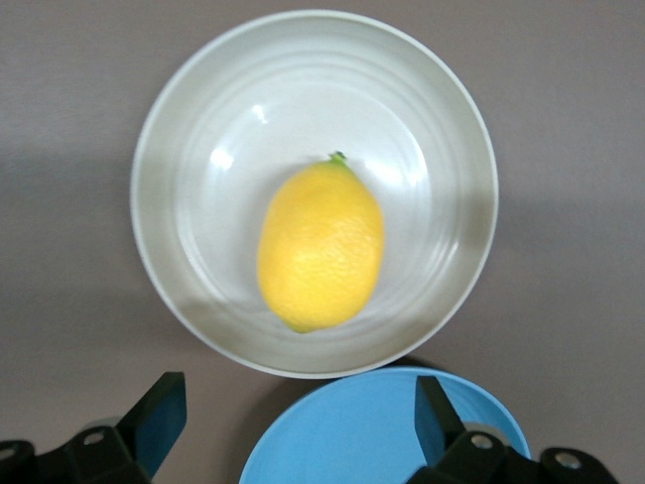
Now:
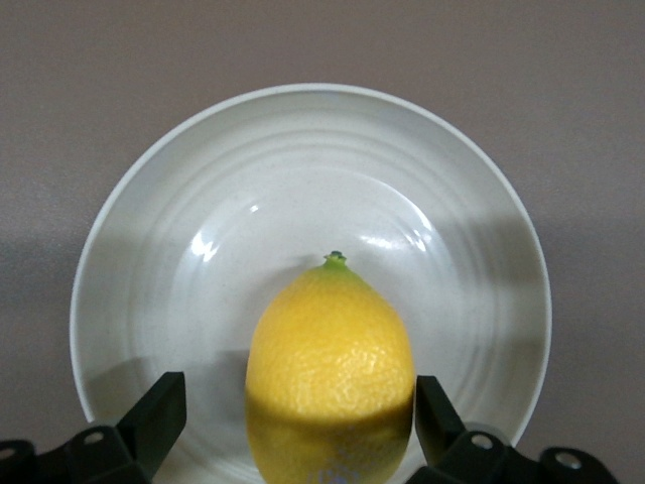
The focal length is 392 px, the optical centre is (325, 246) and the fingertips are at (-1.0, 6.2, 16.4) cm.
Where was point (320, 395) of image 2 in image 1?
[314, 243]
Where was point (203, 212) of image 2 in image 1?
[236, 109]
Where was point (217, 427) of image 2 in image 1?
[232, 278]
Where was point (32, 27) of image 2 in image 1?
out of view
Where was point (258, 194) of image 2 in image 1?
[282, 100]
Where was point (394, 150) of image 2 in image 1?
[396, 79]
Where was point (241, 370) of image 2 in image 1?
[255, 236]
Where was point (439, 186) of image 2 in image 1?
[429, 114]
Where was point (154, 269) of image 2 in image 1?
[194, 151]
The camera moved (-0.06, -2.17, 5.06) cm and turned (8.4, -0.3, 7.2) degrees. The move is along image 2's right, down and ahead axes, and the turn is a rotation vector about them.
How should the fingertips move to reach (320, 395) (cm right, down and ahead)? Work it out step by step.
Same point in image 1: (314, 243)
Lens distortion: small
With the camera's turn undone = (314, 243) rotated by (-8.4, 0.3, -7.2) degrees = (319, 302)
Parallax in y = 302 - 395 = -93 px
Pixels from centre = 302 - 246 = 56 px
Depth = (focal length * move down - pixels from centre * move ahead) / parallax = (392 * (-2.17) - 56 * 5.06) / (-93) = (-850.64 - 283.36) / (-93) = -1134 / (-93) = 12.2 cm
Right of the camera = (x - centre x) * depth / focal length = (320 - 325) * 12.2 / 392 = -0.2 cm
Down from the camera = (y - centre y) * depth / focal length = (395 - 246) * 12.2 / 392 = 4.6 cm
From the fingertips = (right, down, depth) - fingertips = (-0.2, 4.6, 12.2) - (-1.0, 6.2, 16.4) = (0.8, -1.6, -4.2) cm
Would closing now pinch that exact spot? no
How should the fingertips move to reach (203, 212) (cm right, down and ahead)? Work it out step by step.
Same point in image 1: (236, 109)
Lens distortion: small
With the camera's turn undone = (236, 109) rotated by (-8.4, 0.3, -7.2) degrees = (229, 182)
Parallax in y = 182 - 212 = -30 px
Pixels from centre = 182 - 246 = -64 px
Depth = (focal length * move down - pixels from centre * move ahead) / parallax = (392 * (-2.17) - (-64) * 5.06) / (-30) = (-850.64 - (-323.84)) / (-30) = -526.8 / (-30) = 17.6 cm
Right of the camera = (x - centre x) * depth / focal length = (203 - 325) * 17.6 / 392 = -5.5 cm
Down from the camera = (y - centre y) * depth / focal length = (212 - 246) * 17.6 / 392 = -1.5 cm
From the fingertips = (right, down, depth) - fingertips = (-5.5, -1.5, 17.6) - (-1.0, 6.2, 16.4) = (-4.5, -7.7, 1.2) cm
Would closing now pinch that exact spot? no
